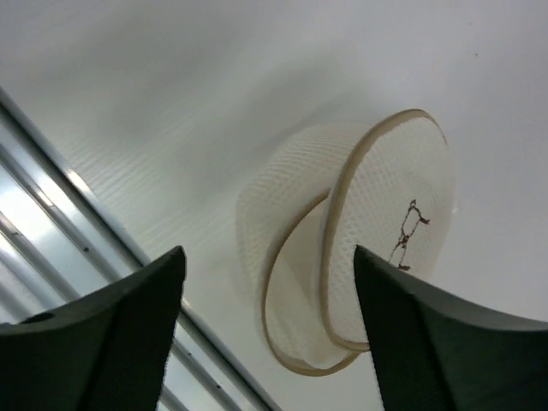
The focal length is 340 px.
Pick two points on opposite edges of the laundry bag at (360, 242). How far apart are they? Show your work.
Real span: about 16.6 cm
Opposite edges: (241, 263), (447, 228)
Apparent span = sqrt((447 - 241)^2 + (263 - 228)^2) = 209 px
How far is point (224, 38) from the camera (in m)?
0.259
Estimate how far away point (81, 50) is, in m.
0.236
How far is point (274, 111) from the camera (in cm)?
27.0
